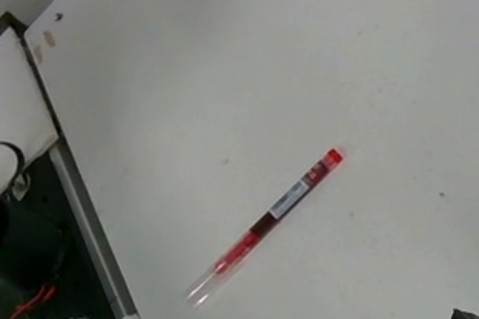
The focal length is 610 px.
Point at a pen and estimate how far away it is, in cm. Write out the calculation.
Position in the image: (224, 266)
Endpoints: (190, 301), (340, 151)
Apparent span = sqrt((340 - 190)^2 + (301 - 151)^2) = 212 px
Real span ≈ 14.3 cm
Depth = focal length * real span / apparent span = 610 * 14.3 / 212 = 41.1 cm
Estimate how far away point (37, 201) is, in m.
0.529
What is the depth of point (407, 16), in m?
0.396
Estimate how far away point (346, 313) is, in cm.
35.6
